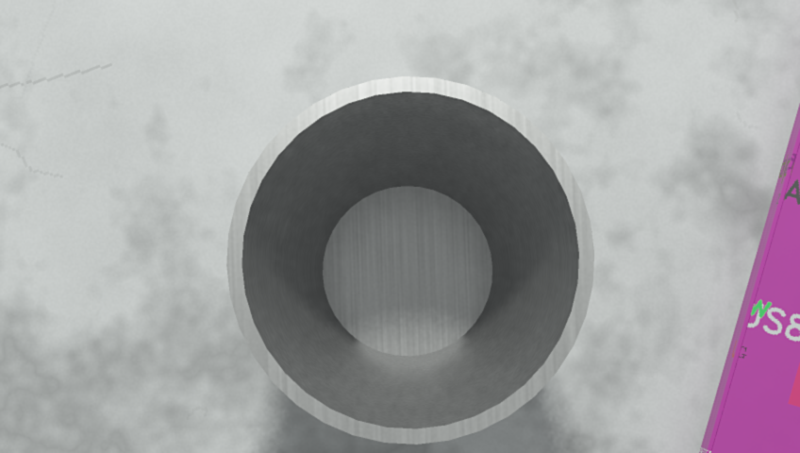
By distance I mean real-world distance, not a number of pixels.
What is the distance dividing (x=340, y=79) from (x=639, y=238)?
90 mm

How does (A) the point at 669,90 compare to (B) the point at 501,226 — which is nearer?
(B) the point at 501,226

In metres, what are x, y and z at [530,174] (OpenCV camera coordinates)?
(0.027, -0.011, 0.318)

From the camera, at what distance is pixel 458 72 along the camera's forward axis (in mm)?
407

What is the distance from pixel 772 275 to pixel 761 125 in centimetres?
4.2

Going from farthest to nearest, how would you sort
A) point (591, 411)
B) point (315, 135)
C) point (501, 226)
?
point (591, 411), point (501, 226), point (315, 135)

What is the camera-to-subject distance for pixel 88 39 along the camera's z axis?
40.7 cm

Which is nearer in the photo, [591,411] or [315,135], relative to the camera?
[315,135]

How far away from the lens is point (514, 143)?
1.019ft

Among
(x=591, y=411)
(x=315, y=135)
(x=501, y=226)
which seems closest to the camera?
(x=315, y=135)

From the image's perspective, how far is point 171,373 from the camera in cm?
40.2

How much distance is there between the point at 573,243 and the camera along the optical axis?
30.3 cm

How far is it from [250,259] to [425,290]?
100 mm

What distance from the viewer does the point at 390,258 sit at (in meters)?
0.400

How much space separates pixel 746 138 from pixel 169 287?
15.9 cm

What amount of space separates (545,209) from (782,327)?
0.101 meters

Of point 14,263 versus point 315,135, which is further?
point 14,263

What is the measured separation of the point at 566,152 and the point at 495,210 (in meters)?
0.043

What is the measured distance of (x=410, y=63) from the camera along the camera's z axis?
40.7cm

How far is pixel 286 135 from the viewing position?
11.83 inches

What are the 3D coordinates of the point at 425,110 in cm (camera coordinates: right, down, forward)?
(0.5, -2.4, 31.6)

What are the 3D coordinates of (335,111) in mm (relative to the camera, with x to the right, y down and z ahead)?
(-13, -23, 302)

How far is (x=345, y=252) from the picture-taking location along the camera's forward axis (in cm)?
40.0
